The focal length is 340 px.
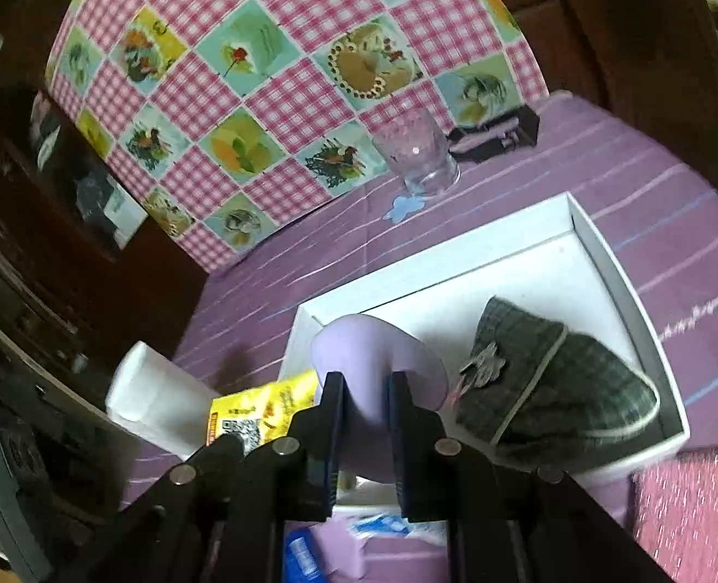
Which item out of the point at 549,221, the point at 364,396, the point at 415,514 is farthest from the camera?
the point at 549,221

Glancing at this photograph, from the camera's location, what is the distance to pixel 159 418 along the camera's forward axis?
240mm

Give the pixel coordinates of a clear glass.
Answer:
(415, 155)

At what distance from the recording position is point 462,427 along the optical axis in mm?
157

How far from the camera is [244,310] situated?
0.52 m

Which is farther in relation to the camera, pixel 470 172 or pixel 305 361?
pixel 470 172

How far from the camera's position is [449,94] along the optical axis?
1.394 ft

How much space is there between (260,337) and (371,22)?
446mm

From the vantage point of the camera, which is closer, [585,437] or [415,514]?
[415,514]

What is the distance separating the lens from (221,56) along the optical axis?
1.182 ft

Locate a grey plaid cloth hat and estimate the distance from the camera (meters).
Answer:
[547, 375], 0.134 meters

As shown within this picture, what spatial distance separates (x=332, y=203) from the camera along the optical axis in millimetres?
582

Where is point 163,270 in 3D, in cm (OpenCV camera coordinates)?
(-50.5, -5.6, 76.5)

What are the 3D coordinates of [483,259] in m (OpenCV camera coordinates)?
(0.104, -0.027, 0.267)

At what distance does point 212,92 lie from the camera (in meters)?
0.41

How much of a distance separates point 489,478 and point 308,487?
41 millimetres

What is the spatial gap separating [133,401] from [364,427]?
0.749 ft

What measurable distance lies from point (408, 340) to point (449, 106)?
447mm

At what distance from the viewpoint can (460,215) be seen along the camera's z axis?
34.4cm

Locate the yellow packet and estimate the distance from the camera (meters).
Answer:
[263,407], 0.179 meters
